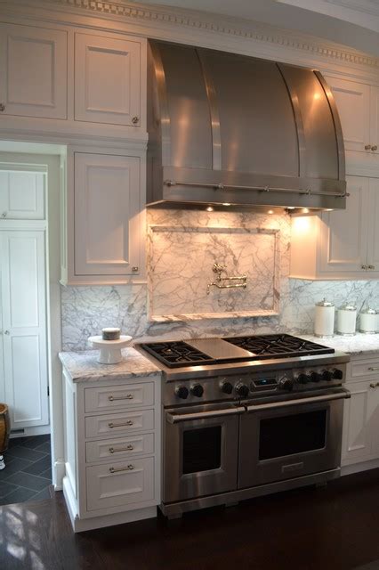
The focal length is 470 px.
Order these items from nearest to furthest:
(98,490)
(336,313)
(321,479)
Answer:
1. (98,490)
2. (321,479)
3. (336,313)

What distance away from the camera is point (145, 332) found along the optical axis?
131 inches

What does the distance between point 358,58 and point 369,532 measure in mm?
3262

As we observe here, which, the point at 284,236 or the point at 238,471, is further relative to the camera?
the point at 284,236

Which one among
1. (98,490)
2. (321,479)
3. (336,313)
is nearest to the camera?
(98,490)

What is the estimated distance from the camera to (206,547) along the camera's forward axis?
8.52 ft

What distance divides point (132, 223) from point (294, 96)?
4.59 feet

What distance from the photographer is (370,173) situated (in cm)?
363

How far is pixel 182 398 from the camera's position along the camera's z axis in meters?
2.70

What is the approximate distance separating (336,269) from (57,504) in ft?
8.36

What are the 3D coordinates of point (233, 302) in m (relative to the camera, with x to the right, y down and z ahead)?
(0.34, 0.13, 3.59)

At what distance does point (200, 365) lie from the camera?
2.79 meters

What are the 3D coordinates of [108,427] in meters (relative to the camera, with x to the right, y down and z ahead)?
(-0.46, 0.81, 2.67)

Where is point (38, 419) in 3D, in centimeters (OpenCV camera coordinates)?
(-138, 123, 431)

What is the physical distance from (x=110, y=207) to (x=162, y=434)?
1.40m

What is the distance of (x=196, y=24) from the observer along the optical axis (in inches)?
119

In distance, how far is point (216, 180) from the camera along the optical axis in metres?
2.83

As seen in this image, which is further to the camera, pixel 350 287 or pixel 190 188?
pixel 350 287

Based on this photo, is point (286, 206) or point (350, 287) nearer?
point (286, 206)

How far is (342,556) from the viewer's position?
8.32 feet

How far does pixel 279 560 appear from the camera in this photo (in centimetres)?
249

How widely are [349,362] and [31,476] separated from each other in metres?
2.51

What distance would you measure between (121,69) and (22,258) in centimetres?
196
